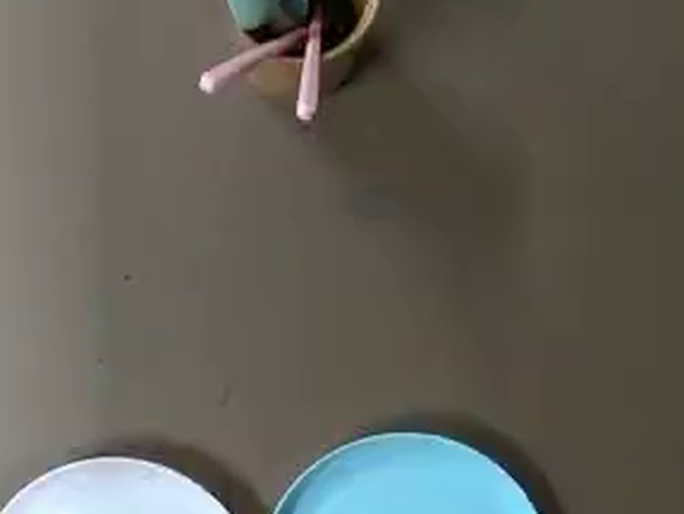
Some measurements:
Depth to the surface at 324,460, please. In meters, please. Round it. Answer in JSON. Answer: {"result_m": 0.58}
In this image, is the surface at 156,96 over 0.3 m away from the camera? Answer in JSON. Answer: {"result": true}
I'd like the distance from the camera to the surface at 477,352. In meters, please. Round it. Answer in JSON. Answer: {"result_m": 0.60}
How far from the surface at 249,92 is the surface at 307,421, in meters? Round it. Answer in JSON. Answer: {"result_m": 0.21}
what is distance of the surface at 190,37 to the camera
In meters, please. Round it. Answer in JSON. Answer: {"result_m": 0.59}
What distance separates the surface at 118,27 from the camera, in meters? Round it. Answer in JSON. Answer: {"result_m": 0.58}
So how far away from us is the surface at 307,421 in this picture, in meters? Round it. Answer in JSON. Answer: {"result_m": 0.59}
Where along the depth axis is the surface at 249,92, counting from the camera, in meters? Round it. Answer in JSON. Answer: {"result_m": 0.59}
